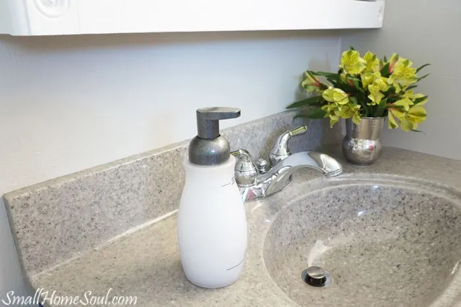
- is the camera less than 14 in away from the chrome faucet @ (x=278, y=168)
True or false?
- False.
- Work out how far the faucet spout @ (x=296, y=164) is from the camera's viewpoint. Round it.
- 76 cm.
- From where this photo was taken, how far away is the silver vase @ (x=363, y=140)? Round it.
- 86 cm.
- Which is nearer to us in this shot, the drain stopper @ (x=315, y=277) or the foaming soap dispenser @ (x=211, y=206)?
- The foaming soap dispenser.
